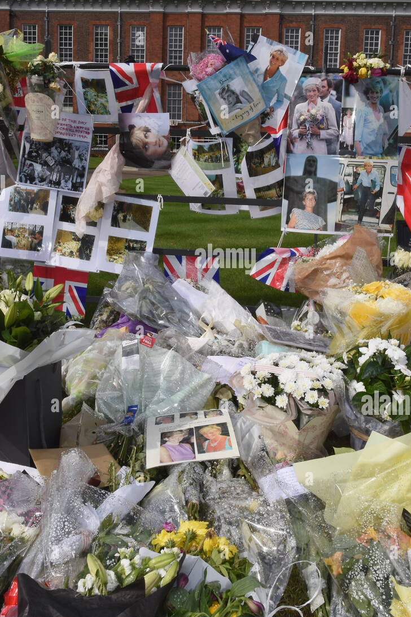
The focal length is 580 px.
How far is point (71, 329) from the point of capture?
112 inches

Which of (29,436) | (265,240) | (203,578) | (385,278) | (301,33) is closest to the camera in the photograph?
(203,578)

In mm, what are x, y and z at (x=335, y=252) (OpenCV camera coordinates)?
(787, -339, 3476)

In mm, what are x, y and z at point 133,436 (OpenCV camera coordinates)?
(-350, 621, 2863)

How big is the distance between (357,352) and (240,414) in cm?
64

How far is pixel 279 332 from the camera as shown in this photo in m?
3.35

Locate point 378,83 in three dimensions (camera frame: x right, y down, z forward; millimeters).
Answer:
(1127, -1467, 3678)

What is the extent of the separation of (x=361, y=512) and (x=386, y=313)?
1.27 metres

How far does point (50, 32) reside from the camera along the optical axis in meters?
30.5

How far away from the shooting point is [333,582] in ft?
5.95

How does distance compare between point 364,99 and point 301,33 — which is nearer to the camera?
point 364,99

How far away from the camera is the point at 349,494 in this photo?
183 centimetres

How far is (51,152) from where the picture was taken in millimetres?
4214

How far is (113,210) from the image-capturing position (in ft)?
13.9

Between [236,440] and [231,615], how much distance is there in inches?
40.6

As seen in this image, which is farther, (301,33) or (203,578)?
(301,33)

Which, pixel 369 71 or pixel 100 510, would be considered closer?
pixel 100 510

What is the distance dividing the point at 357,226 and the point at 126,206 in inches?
65.9

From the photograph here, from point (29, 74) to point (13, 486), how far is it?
9.60 feet

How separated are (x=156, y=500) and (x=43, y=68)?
10.00 ft

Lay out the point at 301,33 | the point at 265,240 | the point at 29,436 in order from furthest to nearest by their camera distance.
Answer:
the point at 301,33, the point at 265,240, the point at 29,436

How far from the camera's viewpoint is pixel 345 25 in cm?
2944

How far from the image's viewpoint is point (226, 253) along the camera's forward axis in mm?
4075
